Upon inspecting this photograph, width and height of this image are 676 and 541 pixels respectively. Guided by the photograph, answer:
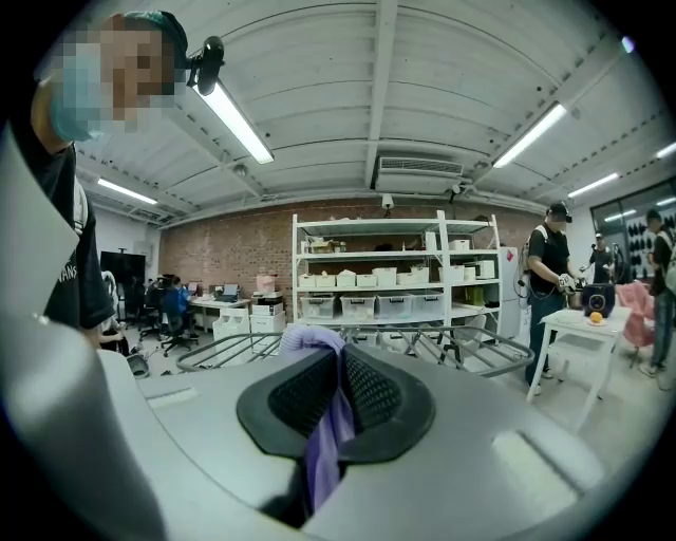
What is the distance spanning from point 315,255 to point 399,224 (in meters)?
1.19

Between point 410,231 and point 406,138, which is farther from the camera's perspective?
point 410,231

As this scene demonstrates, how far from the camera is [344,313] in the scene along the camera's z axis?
192.1 centimetres

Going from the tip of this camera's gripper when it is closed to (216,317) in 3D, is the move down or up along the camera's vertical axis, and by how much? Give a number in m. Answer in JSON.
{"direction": "down", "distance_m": 1.004}

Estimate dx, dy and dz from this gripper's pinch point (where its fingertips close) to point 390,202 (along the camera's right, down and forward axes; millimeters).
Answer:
(672, -903, 1891)

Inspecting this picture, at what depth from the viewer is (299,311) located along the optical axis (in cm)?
214.9

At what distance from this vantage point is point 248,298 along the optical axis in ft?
8.90

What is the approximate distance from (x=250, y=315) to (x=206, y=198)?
2801 millimetres

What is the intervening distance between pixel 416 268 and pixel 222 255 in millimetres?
3553

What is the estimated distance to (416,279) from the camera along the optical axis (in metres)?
1.93

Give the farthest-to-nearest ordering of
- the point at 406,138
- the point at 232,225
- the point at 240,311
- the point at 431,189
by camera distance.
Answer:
the point at 232,225
the point at 431,189
the point at 240,311
the point at 406,138

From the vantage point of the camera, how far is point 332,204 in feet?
8.87

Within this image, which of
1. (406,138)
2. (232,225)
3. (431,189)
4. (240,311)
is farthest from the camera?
(232,225)

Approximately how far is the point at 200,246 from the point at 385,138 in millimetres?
4102

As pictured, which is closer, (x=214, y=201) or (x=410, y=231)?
(x=410, y=231)

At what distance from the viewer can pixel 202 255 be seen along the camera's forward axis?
2.88m

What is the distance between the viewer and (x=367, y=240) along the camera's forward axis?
101.45 inches

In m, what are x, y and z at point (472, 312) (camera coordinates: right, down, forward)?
(1.828, 0.639, 1.794)

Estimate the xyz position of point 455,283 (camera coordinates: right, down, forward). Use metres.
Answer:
(1.521, 0.232, 1.836)

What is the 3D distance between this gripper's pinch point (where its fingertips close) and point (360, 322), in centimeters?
190.6

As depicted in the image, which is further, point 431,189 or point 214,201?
point 214,201

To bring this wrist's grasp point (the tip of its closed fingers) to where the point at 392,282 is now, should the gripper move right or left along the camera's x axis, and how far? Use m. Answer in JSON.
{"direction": "right", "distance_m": 0.642}

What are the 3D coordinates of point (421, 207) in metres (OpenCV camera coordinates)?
(1.436, -1.030, 2.546)

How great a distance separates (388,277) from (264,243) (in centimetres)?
222.0

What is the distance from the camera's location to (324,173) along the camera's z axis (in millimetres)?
2486

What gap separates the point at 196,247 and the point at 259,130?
2.98 metres

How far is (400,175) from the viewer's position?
2051mm
